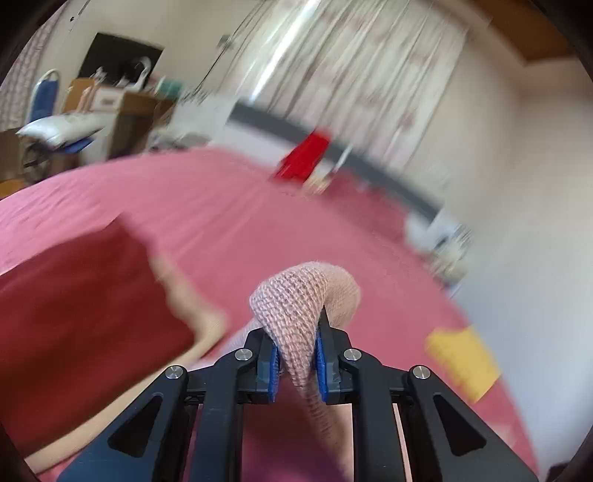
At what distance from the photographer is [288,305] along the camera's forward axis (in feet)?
0.300

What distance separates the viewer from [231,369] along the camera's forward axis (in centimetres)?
6.4

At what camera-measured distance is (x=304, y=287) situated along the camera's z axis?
0.327ft

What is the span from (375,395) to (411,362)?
463 mm

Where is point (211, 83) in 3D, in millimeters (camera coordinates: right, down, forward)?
(-706, -1371, 1449)

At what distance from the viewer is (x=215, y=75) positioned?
4.654 feet

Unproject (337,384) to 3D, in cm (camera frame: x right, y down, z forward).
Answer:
(1.2, 4.2, 6.2)

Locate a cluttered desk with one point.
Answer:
[126, 110]

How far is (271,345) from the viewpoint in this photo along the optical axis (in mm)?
82

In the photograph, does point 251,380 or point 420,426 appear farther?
point 251,380

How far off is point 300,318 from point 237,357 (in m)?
0.030

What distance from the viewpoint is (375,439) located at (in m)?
0.037

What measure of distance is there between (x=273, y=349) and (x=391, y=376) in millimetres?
44

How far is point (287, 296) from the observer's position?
94 mm

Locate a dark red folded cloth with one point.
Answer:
(82, 308)

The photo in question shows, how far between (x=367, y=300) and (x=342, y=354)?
1.613 ft

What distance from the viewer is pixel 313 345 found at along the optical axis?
8.6 centimetres

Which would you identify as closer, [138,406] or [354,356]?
[138,406]
